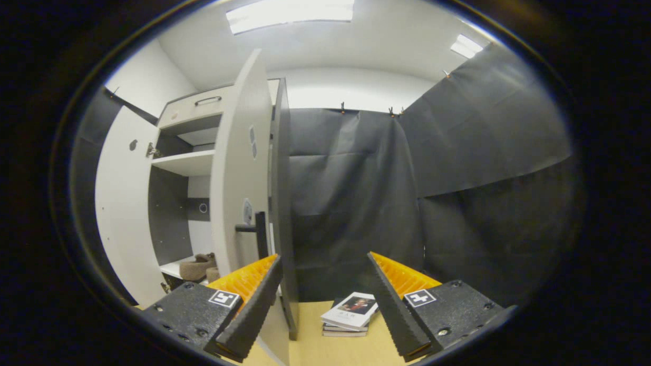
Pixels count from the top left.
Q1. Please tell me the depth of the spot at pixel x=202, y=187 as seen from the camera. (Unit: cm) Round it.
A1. The camera is 60 cm from the spot at pixel x=202, y=187.

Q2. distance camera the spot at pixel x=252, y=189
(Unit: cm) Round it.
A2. The spot at pixel x=252, y=189 sits about 25 cm away.

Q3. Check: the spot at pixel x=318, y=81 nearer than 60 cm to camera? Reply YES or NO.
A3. NO.

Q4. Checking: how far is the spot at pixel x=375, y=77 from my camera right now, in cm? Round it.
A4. 125 cm from the camera.

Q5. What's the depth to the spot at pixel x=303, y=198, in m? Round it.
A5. Somewhere near 0.93 m.

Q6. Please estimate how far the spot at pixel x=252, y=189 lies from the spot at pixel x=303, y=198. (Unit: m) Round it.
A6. Best guess: 0.68 m.

